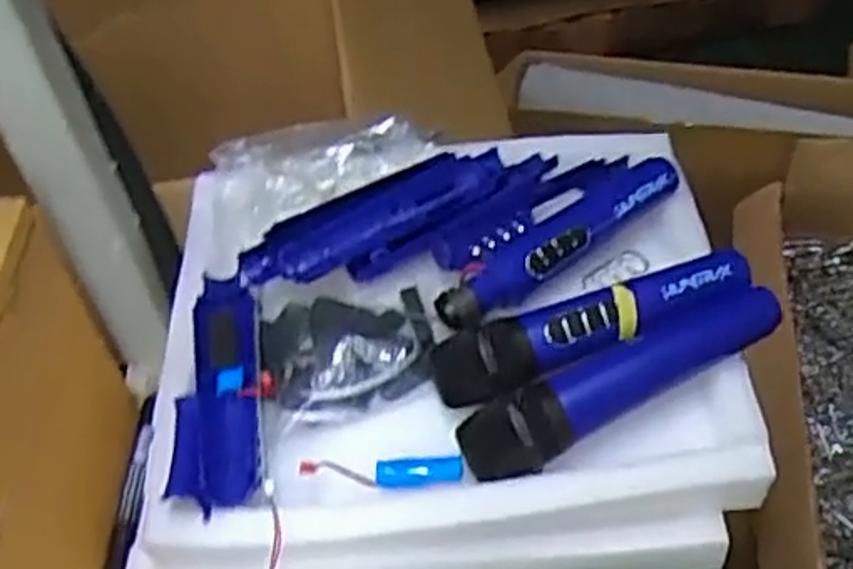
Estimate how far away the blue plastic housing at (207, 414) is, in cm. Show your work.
Opposite edges: (235, 282), (205, 518)
Physical size across the line of sight: about 14.5 cm
Size in the image = sqrt((235 - 205)^2 + (518 - 282)^2) = 238 px
Focal length: about 930 px
Distance from the camera = focal length * physical size / size in the image = 930 * 14.5 / 238 = 56.7 cm
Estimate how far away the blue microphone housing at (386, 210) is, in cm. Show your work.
Opposite edges: (239, 275), (501, 163)
Physical size across the line of sight: about 19.4 cm
Size in the image = sqrt((501 - 239)^2 + (275 - 163)^2) = 285 px
Distance from the camera = focal length * physical size / size in the image = 930 * 19.4 / 285 = 63.3 cm
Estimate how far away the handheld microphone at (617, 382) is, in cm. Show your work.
Opposite edges: (465, 462), (779, 304)
Physical size across the line of sight: about 20.4 cm
Size in the image = sqrt((779 - 465)^2 + (462 - 304)^2) = 352 px
Distance from the camera = focal length * physical size / size in the image = 930 * 20.4 / 352 = 53.9 cm
